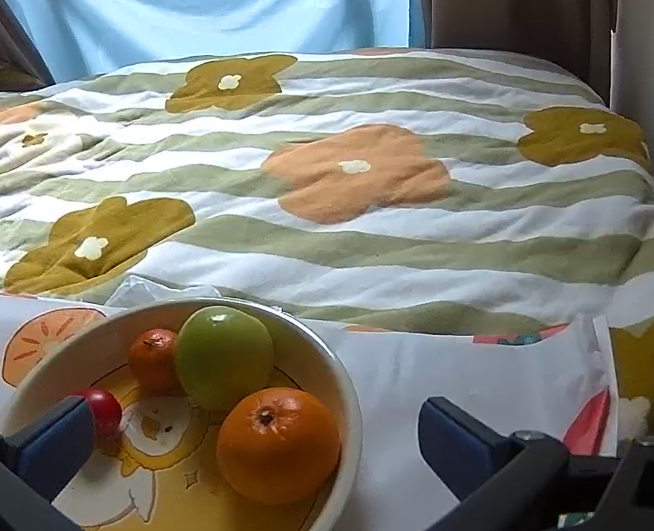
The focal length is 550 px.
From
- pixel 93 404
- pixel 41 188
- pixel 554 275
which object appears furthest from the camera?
pixel 41 188

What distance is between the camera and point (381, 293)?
0.64 meters

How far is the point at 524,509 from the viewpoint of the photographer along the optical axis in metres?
0.07

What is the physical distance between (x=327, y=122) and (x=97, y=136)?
48.2 cm

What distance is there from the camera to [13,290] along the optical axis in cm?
71.7

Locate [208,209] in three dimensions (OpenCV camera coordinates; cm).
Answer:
(-17.0, -8.2, 79.3)

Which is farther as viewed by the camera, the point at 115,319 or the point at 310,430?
the point at 115,319

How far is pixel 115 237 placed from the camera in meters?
0.77

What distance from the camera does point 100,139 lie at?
106.1 centimetres

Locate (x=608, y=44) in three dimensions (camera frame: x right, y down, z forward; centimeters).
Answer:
(70.3, -53.1, 115.7)

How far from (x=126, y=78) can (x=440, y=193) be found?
0.87 meters

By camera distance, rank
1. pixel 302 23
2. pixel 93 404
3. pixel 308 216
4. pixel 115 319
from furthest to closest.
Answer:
pixel 302 23 > pixel 308 216 > pixel 115 319 > pixel 93 404

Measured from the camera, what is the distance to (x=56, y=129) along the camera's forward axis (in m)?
1.09

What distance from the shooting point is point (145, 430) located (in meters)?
0.29

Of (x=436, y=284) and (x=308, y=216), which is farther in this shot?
(x=308, y=216)

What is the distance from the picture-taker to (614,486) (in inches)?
2.89

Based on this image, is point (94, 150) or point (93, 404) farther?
point (94, 150)

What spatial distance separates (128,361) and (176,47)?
1443 mm

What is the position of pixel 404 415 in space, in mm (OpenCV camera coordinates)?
(44, 82, 298)

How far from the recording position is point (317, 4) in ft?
4.73

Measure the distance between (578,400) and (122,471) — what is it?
248 mm

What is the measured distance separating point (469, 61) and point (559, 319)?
745mm

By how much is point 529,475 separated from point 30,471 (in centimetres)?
9.0
